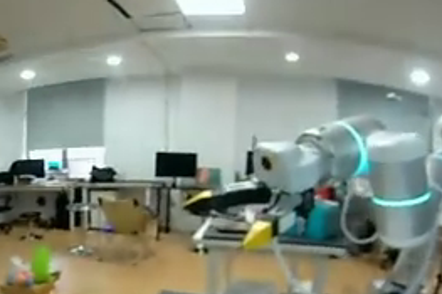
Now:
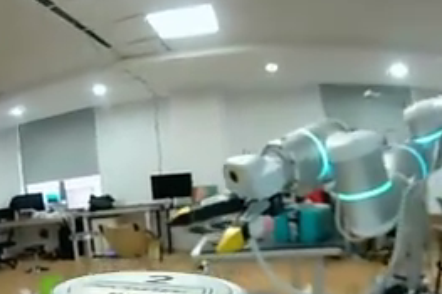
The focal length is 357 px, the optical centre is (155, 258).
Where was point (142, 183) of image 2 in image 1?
[145, 159]
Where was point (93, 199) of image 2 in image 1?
[94, 170]
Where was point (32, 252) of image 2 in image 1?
[28, 219]
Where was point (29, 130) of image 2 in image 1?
[37, 95]
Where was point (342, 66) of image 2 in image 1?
[362, 65]
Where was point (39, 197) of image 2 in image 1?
[40, 163]
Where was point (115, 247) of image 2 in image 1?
[112, 221]
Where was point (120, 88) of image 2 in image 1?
[135, 61]
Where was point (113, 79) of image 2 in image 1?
[129, 51]
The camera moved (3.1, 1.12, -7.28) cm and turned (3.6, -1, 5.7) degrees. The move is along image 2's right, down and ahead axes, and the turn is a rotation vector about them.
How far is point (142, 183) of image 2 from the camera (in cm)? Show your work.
Match in image 1: (145, 159)
Lens distortion: small
Without the rotation = (145, 159) rotated by (-3.6, 1, -5.7) degrees = (143, 184)
Parallax in x = 143 - 142 = 1 px, too small to triangulate
Depth by eye: about 535.7 cm
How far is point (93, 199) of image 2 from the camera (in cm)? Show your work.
Match in image 1: (94, 170)
Lens distortion: small
Without the rotation = (94, 170) rotated by (-3.6, 1, -5.7) degrees = (94, 200)
Parallax in x = 94 - 93 = 1 px, too small to triangulate
Depth by eye: about 535.9 cm
